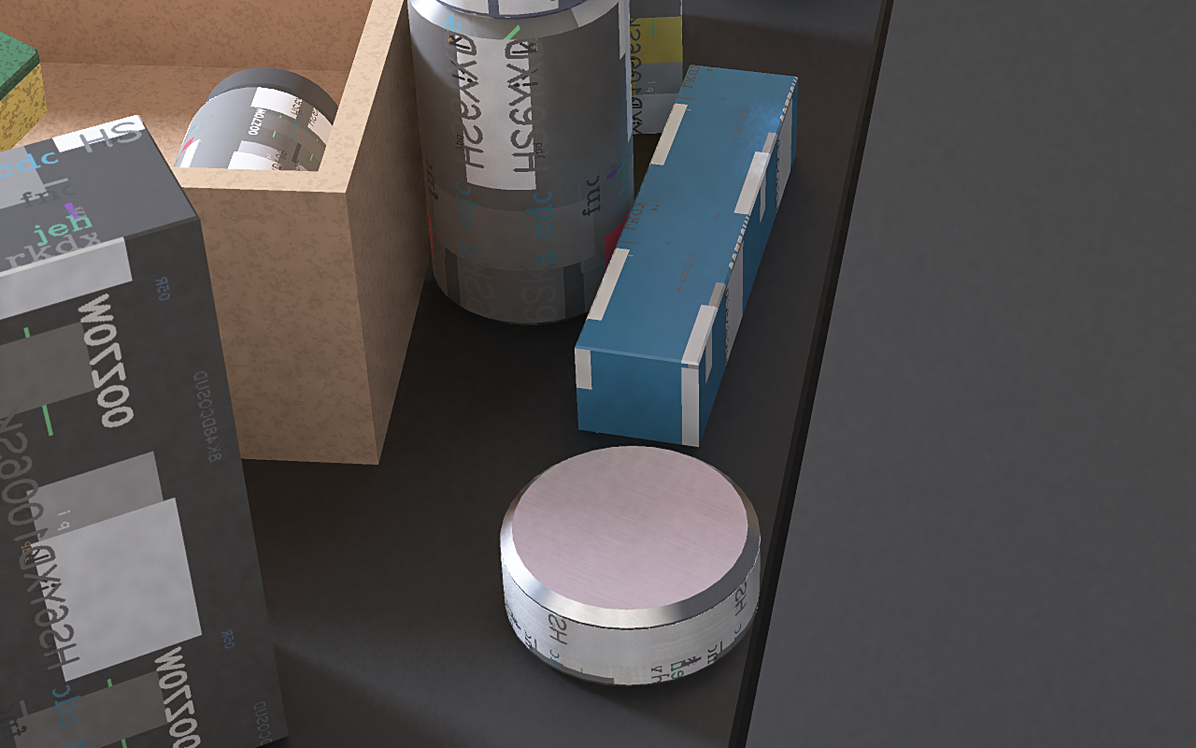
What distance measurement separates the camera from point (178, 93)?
105.1 centimetres

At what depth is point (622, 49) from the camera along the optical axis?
869mm

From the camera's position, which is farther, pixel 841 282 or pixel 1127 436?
pixel 841 282

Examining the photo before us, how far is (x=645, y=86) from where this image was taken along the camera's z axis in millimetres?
1005

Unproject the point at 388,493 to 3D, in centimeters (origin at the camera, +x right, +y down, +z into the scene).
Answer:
(-7.4, 4.2, 85.7)

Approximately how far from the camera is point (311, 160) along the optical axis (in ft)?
3.022

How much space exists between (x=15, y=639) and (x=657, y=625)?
19.7 centimetres

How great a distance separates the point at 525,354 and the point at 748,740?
0.819m

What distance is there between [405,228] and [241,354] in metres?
0.095

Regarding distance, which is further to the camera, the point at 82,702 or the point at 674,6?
the point at 674,6

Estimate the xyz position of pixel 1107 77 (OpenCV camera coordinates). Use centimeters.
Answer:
(48.2, -28.1, 229.2)

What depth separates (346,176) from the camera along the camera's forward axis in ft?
2.618

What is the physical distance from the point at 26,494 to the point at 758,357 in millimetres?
326

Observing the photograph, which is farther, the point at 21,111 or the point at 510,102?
the point at 21,111

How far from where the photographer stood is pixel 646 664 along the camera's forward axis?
77.1 centimetres

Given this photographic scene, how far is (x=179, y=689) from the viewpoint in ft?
2.419

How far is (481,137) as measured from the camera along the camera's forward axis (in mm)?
866
